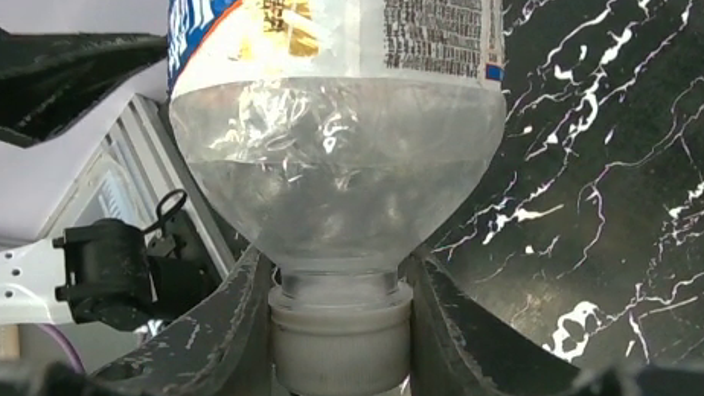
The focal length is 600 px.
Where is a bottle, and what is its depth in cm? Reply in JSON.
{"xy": [337, 40], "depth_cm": 9.7}
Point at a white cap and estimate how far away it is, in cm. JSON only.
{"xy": [337, 352], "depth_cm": 11.2}
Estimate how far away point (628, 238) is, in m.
0.388
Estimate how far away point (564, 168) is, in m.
0.425
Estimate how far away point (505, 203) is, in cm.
44.5
